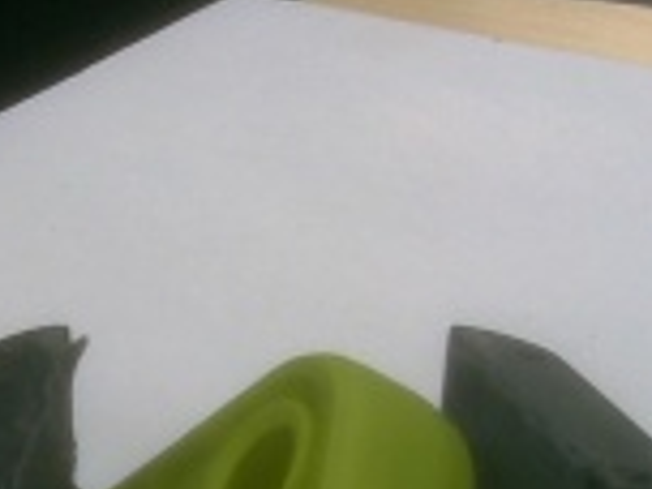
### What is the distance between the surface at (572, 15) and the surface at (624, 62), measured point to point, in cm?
6.8 centimeters.

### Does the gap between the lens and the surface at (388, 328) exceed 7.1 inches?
Yep.

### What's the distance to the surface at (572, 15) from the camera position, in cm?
52.5 centimeters.

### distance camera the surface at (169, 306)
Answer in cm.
32.8 centimeters.

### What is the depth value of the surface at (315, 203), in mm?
372 millimeters.

